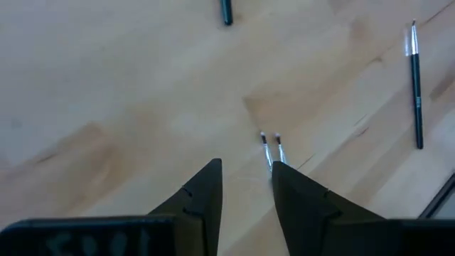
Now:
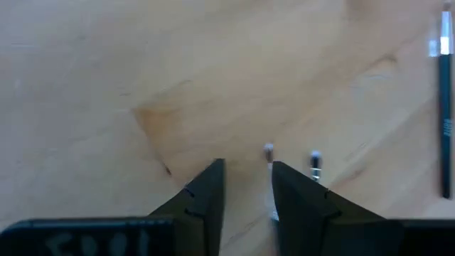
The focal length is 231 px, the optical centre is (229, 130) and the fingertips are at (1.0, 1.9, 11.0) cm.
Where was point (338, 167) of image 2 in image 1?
[350, 129]
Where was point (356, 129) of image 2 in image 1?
[360, 105]
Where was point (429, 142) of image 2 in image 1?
[407, 112]
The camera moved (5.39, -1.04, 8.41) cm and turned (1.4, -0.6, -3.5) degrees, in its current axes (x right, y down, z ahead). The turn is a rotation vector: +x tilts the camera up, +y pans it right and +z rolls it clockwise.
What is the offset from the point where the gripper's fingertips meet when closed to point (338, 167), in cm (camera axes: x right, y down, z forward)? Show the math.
In image 1: (350, 129)
Lens distortion: small
With the camera's turn undone = (350, 129) rotated by (-1.4, 0.6, 3.5) degrees = (353, 142)
Shift in y = 142 - 167 = -25 px
Pixels from centre = 142 - 130 = 12 px
Depth = (focal length * move down - pixels from centre * move ahead) / shift = (231 * (-1.04) - 12 * 8.41) / (-25) = (-240.24 - 100.92) / (-25) = -341.16 / (-25) = 13.6 cm
Right of the camera = (x - centre x) * depth / focal length = (338 - 229) * 13.6 / 231 = 6.4 cm
Down from the camera = (y - centre y) * depth / focal length = (167 - 130) * 13.6 / 231 = 2.2 cm
From the fingertips = (right, down, depth) - fingertips = (6.4, 2.2, 13.6) - (1.0, 1.9, 11.0) = (5.4, 0.3, 2.6) cm
Between the fingers? no
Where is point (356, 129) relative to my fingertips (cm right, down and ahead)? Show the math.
In image 1: (360, 105)
Lens distortion: small
With the camera's turn undone = (360, 105) rotated by (-1.4, 0.6, 3.5) degrees = (364, 119)
Shift in y = 119 - 129 = -10 px
Pixels from centre = 119 - 130 = -11 px
Depth = (focal length * move down - pixels from centre * move ahead) / shift = (231 * (-1.04) - (-11) * 8.41) / (-10) = (-240.24 - (-92.51)) / (-10) = -147.73 / (-10) = 14.8 cm
Right of the camera = (x - centre x) * depth / focal length = (356 - 229) * 14.8 / 231 = 8.1 cm
Down from the camera = (y - centre y) * depth / focal length = (129 - 130) * 14.8 / 231 = -0.1 cm
From the fingertips = (right, down, depth) - fingertips = (8.1, -0.1, 14.8) - (1.0, 1.9, 11.0) = (7.1, -2.0, 3.8) cm
Between the fingers? no
